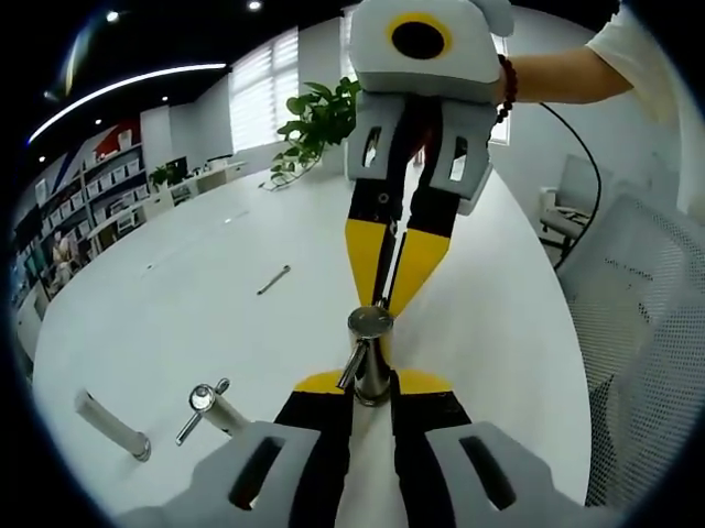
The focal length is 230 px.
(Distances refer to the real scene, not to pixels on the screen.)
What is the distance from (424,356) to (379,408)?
50mm

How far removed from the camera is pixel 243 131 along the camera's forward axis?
293.6 cm

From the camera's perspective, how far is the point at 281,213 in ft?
1.398

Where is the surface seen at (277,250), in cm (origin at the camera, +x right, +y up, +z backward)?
(-12.3, 2.4, -29.4)

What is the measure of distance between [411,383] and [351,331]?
34 mm

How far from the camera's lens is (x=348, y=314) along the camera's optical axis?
0.191 meters

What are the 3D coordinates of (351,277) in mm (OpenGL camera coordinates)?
(-17, -9, -235)

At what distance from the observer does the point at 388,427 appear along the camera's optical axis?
109 mm

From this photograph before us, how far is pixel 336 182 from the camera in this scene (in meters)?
0.647

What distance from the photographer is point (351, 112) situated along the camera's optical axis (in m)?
0.617

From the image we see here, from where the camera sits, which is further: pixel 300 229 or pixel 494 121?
pixel 300 229

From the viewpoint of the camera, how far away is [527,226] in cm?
34.9

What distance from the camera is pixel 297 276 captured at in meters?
0.240

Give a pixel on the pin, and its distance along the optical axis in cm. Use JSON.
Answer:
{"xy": [371, 354], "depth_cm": 9.6}

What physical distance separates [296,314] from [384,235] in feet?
0.394

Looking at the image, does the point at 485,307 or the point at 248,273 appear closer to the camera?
the point at 485,307

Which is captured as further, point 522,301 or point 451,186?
point 522,301

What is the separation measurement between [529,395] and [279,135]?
3561mm
